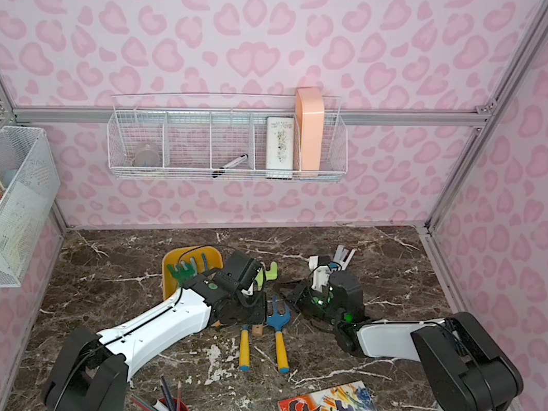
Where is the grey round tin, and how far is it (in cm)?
(145, 157), 98.7 cm
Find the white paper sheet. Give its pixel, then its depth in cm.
(21, 208), 88.6 cm
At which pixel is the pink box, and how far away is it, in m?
(309, 101), 0.838 m
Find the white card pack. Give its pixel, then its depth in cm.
(279, 131), 93.8 cm
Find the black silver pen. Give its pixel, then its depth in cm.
(216, 173), 92.3 cm
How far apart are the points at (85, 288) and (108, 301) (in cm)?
8.5
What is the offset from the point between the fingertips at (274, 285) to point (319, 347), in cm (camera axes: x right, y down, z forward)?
11.6, 15.7, 2.9
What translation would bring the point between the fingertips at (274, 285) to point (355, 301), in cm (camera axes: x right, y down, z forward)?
13.6, 1.8, -18.5
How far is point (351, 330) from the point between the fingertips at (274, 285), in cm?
24.6
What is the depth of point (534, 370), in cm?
88.2
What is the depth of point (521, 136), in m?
0.915
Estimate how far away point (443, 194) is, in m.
1.167
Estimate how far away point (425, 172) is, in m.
1.134
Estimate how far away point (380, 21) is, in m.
0.836
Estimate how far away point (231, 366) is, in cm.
93.5
